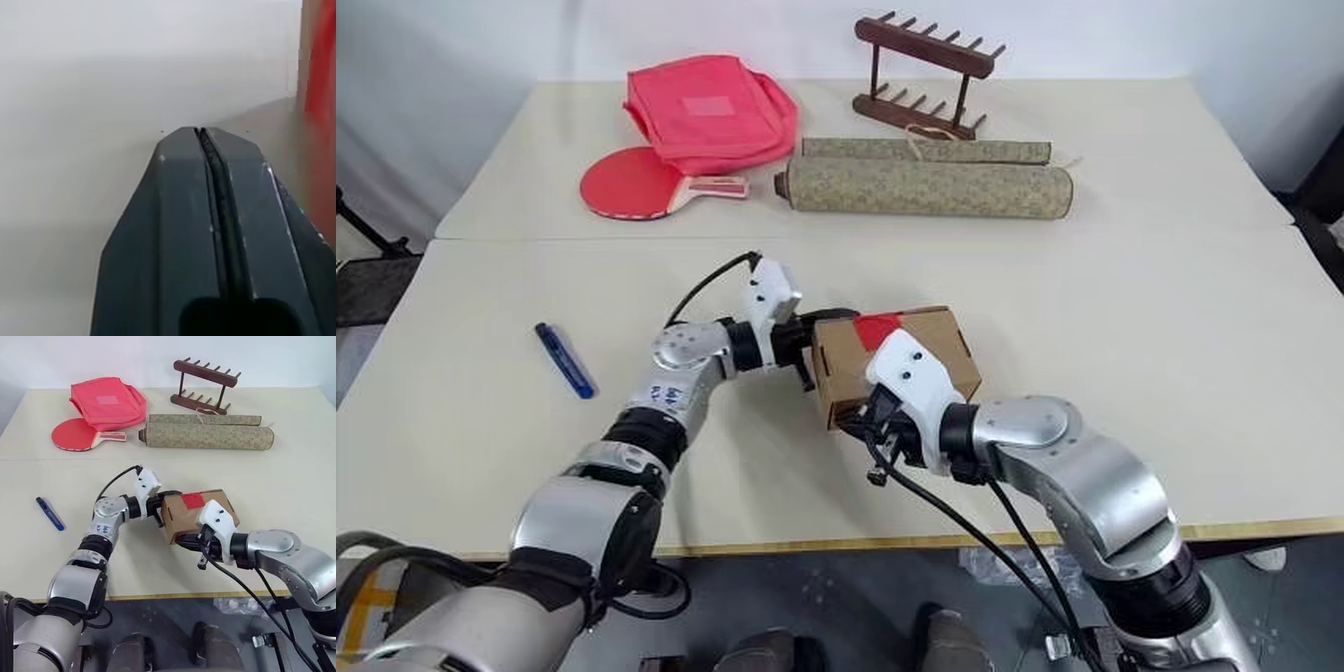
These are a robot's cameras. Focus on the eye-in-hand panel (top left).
I'm wondering how far point [256, 155] is from point [213, 191]. Use centimetres. Number only.
Answer:
1.1
From this vantage point, how far off is point [107, 294]? Use centimetres. Number only.
Answer:
6.2
what is distance of point [271, 236] to the camera
Use centimetres. Number only.
Answer:
6.4
Report the depth value at point [213, 191]. Use centimetres. Number only.
Answer:
7.0
Compute the depth of point [256, 155] in camera coordinates. Use centimetres. Number only.
Answer:
7.8
Depth of point [147, 195] from the viewer? Use centimetres. Number only.
Answer:
7.1
What distance separates point [188, 191] from the camera? Use centimetres. Number only.
Answer:
6.8
Please determine how far apart point [107, 294] and point [287, 217] are. Use centimetres. Number only.
Answer:
2.5
